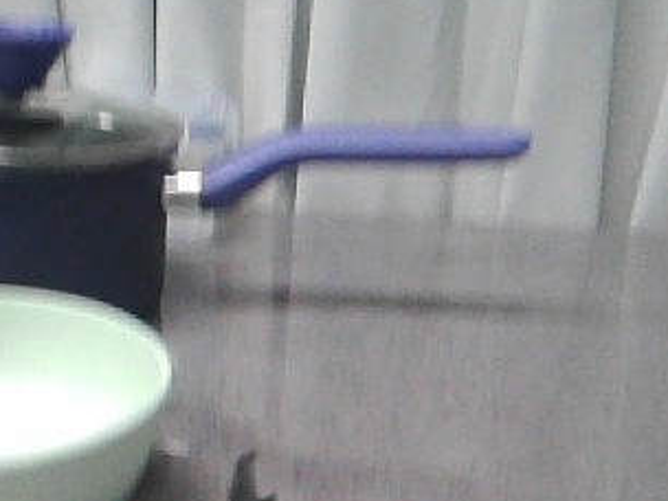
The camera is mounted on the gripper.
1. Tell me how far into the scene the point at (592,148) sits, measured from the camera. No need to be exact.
The point at (592,148) is at a depth of 769 millimeters.
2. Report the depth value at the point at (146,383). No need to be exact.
The z-distance from the camera to the point at (146,383) is 349 millimeters.
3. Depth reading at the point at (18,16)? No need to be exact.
The depth of the point at (18,16) is 731 millimeters.
